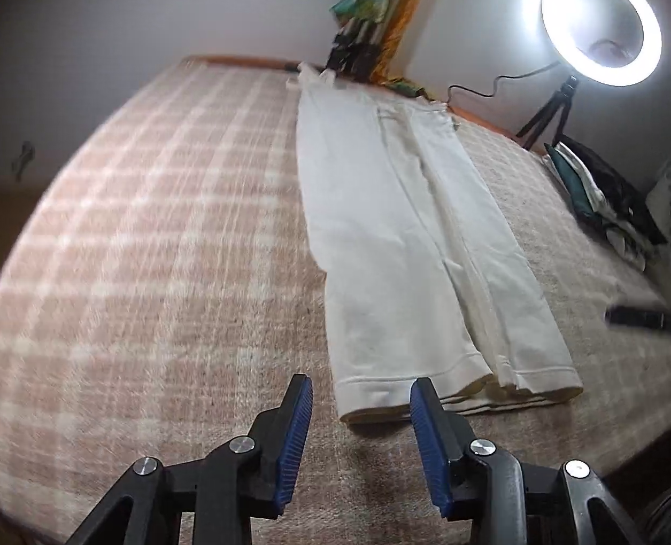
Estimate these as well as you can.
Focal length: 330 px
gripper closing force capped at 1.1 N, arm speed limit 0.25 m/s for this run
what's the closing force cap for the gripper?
The gripper closing force is capped at 1.1 N.
dist the spot at column 580, row 365 to the pink checked bed cover near column 150, row 259? (in inches) Format: JSON
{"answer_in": 12.9}
What is the depth separation between the spot at column 133, row 433 and the spot at column 113, row 109, the farther of the two? (in inches) Format: JSON
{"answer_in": 14.6}
The spot at column 580, row 365 vs the spot at column 409, row 418: is the first one farther from the camera? Format: JSON
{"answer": true}
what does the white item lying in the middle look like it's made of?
It looks like it's made of soft fabric.
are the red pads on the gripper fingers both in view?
Both pads are in view, but they're blue, not red.
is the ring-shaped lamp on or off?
switched on
